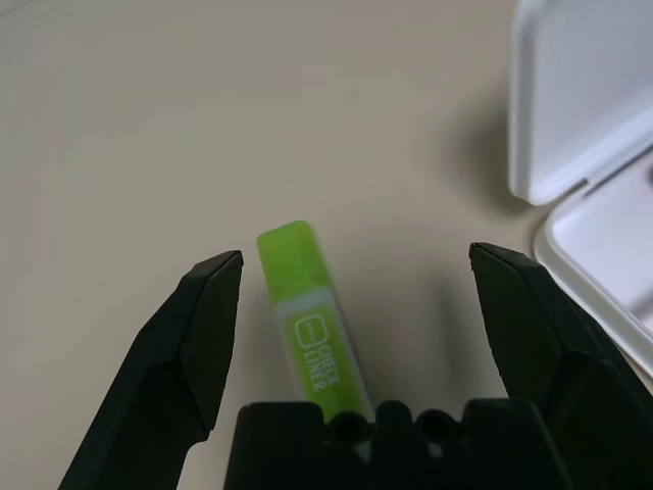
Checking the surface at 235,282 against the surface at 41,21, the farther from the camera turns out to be the surface at 41,21.
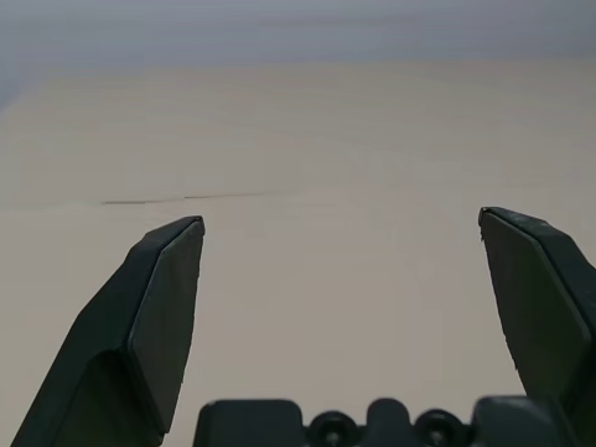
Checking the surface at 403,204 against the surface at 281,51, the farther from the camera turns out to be the surface at 281,51.
